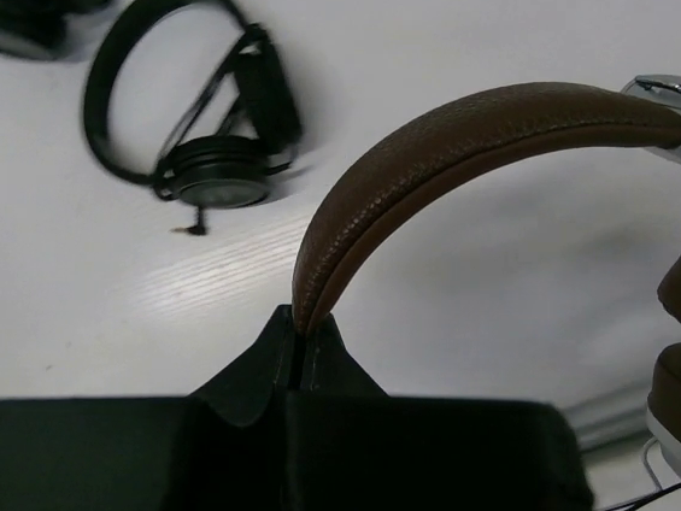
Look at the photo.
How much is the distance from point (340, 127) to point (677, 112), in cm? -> I get 26.2 cm.
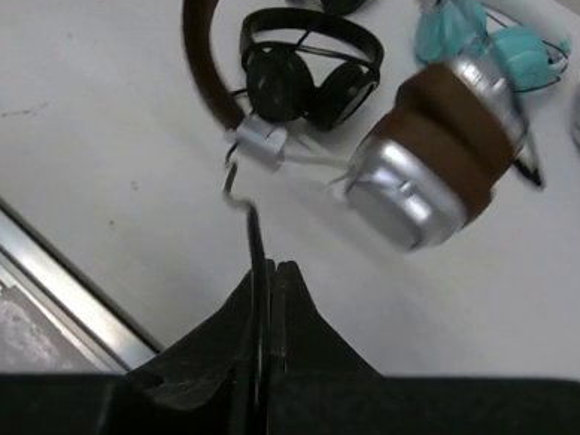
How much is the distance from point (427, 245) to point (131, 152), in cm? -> I get 30.8 cm.
